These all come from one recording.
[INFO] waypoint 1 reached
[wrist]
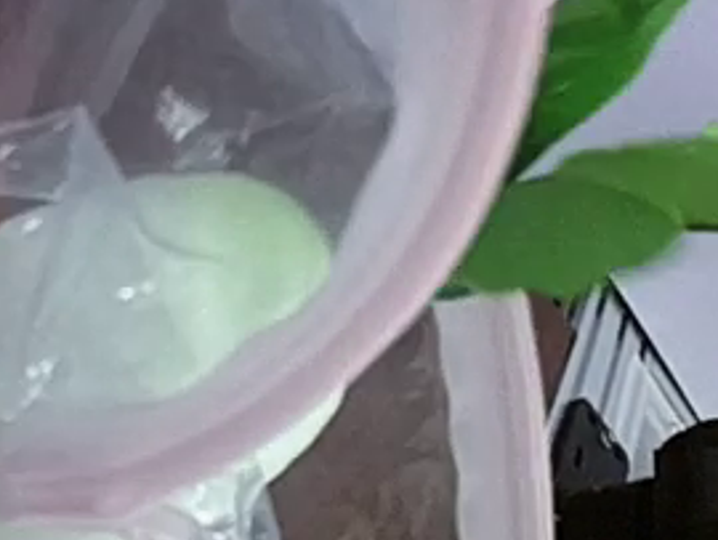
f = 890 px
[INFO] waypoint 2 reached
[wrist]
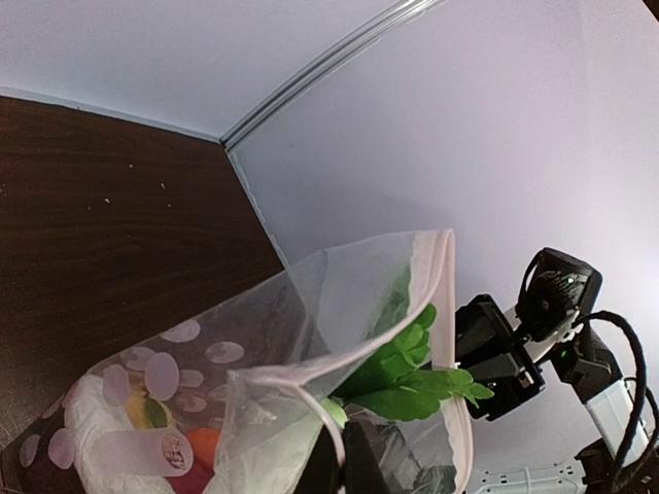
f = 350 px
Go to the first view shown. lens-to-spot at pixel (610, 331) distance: 0.639 m
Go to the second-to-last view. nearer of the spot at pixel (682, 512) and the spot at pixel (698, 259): the spot at pixel (682, 512)
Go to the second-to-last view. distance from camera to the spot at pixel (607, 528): 0.449 m
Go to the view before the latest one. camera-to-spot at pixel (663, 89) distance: 0.545 m
